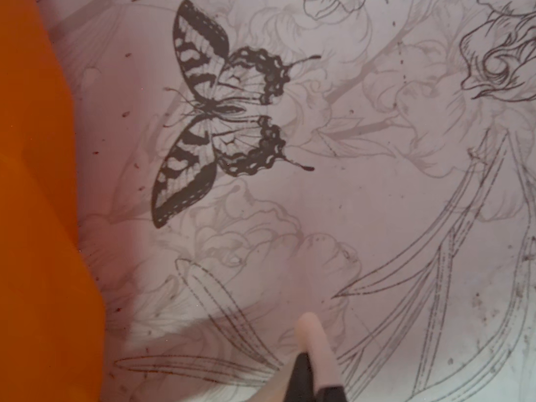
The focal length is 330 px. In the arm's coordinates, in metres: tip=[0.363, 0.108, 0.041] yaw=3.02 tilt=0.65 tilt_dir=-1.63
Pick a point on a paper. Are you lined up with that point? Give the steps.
Paper: pixel (424, 115)
Going straight down, the gripper lands at: (312, 342)
Gap right in the image ~ 0.046 m
Gap up in the image ~ 0.083 m
Image right, in the arm's axes = (cos(yaw), sin(yaw)) = (cos(3.02), sin(3.02)) = (-0.993, 0.121)
Image up, in the arm's axes = (-sin(yaw), cos(yaw)) = (-0.121, -0.993)
Move = gap right * image right + gap up * image up = 0.046 * (-0.993, 0.121) + 0.083 * (-0.121, -0.993) = (-0.056, -0.077) m
New position = tip + move = (0.363, 0.108) + (-0.056, -0.077) = (0.307, 0.031) m
Distance to move = sqrt((-0.056)**2 + (-0.077)**2) = 0.095 m
Lined up (within 0.02 m)? 0.095 >= 0.02, so no
